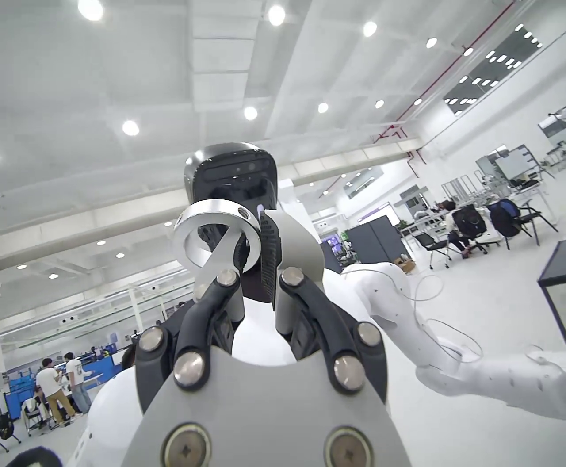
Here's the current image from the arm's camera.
Query: Compare the depth of the point at (124, 246) and the point at (485, 238). Which is farther?
Result: the point at (124, 246)
Query: Of the two, the point at (35, 246) and the point at (311, 32), which is closest to the camera?
Result: the point at (311, 32)
Query: Depth-wise, the point at (417, 444) or the point at (297, 93): which comes first?
Result: the point at (417, 444)
Query: What is the distance between the camera and the point at (264, 349)?
Result: 0.28 m
Query: Measure the point at (485, 238) to the point at (297, 93), straight line.
Result: 3.80 m
Query: Report the point-to-point distance between the point at (124, 246) and the point at (311, 32).
Result: 5.70 m
